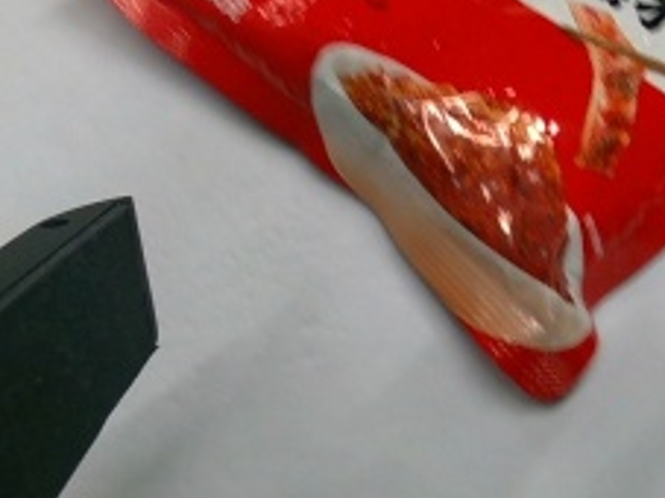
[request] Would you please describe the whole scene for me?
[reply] A shiny red food packet lies on a plain white surface, reaching past the top and right edges of the view. Its printed picture shows a pale bowl heaped with reddish-brown food. A dark, angular piece that looks like part of the gripper comes in from the left.
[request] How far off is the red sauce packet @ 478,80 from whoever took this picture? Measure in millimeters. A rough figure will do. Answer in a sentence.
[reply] The range from the camera to the red sauce packet @ 478,80 is 137 mm.
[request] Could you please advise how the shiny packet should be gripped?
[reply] Gently, without squeezing or puncturing it.
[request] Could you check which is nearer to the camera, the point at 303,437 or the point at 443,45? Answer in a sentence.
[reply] Out of the point at 303,437 and the point at 443,45, closest to the camera is the point at 303,437.
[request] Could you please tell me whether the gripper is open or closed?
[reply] I can't tell for sure, as only one dark finger-like part is visible at the left edge.
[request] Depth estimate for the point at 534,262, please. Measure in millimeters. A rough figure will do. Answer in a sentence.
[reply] Measured from the camera, the point at 534,262 is 123 mm away.
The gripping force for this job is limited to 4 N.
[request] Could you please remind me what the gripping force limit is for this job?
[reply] The gripping force limit is 4 N.
